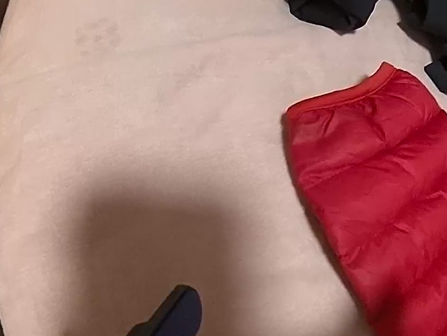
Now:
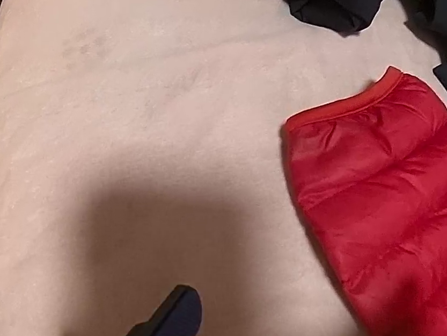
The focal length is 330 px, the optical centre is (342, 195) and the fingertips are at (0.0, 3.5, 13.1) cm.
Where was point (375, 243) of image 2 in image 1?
[370, 222]
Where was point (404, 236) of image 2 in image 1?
[397, 216]
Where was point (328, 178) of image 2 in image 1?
[327, 160]
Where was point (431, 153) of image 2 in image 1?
[422, 140]
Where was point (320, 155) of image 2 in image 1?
[319, 139]
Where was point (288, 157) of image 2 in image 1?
[290, 141]
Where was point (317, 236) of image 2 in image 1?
[317, 215]
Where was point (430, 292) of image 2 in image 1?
[423, 270]
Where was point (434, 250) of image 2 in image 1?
[426, 230]
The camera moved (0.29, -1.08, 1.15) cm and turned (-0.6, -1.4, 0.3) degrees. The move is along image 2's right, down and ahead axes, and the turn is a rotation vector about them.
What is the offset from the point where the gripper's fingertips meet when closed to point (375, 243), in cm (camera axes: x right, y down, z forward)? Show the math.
Same point in image 1: (370, 222)
Lens distortion: small
With the camera's turn undone = (370, 222) rotated by (0.6, 1.4, -0.3) degrees = (378, 218)
Disparity in y = 218 - 243 = -25 px
Pixels from centre = 218 - 195 = 23 px
Depth = (focal length · move down - pixels from centre · move ahead) / disparity = (330 · (-1.08) - 23 · 1.15) / (-25) = (-356.4 - 26.45) / (-25) = -382.85 / (-25) = 15.3 cm
Right of the camera = (x - centre x) · depth / focal length = (375 - 342) · 15.3 / 330 = 1.5 cm
Down from the camera = (y - centre y) · depth / focal length = (243 - 195) · 15.3 / 330 = 2.2 cm
Offset = (right, down, depth) - fingertips = (1.5, 2.2, 15.3) - (0.0, 3.5, 13.1) = (1.5, -1.3, 2.2) cm
Between the fingers? no
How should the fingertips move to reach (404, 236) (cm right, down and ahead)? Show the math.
Same point in image 1: (397, 216)
Lens distortion: small
With the camera's turn undone = (397, 216) rotated by (0.6, 1.4, -0.3) degrees = (405, 212)
Disparity in y = 212 - 236 = -24 px
Pixels from centre = 212 - 195 = 17 px
Depth = (focal length · move down - pixels from centre · move ahead) / disparity = (330 · (-1.08) - 17 · 1.15) / (-24) = (-356.4 - 19.55) / (-24) = -375.95 / (-24) = 15.7 cm
Right of the camera = (x - centre x) · depth / focal length = (404 - 342) · 15.7 / 330 = 2.9 cm
Down from the camera = (y - centre y) · depth / focal length = (236 - 195) · 15.7 / 330 = 2.0 cm
Offset = (right, down, depth) - fingertips = (2.9, 2.0, 15.7) - (0.0, 3.5, 13.1) = (2.9, -1.5, 2.6) cm
Between the fingers? no
